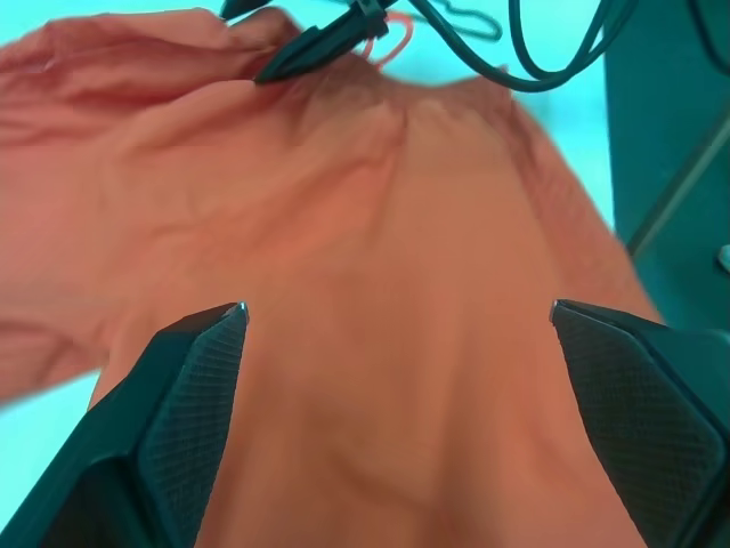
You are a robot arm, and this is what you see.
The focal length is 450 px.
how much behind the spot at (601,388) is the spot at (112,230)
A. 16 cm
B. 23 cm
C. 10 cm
A.
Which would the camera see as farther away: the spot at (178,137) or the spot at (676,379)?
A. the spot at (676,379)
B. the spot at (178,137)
B.
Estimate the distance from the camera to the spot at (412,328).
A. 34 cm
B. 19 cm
B.
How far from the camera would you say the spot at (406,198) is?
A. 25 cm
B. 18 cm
A.
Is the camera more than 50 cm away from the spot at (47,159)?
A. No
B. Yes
A.
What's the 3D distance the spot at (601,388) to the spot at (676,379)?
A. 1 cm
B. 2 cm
B.
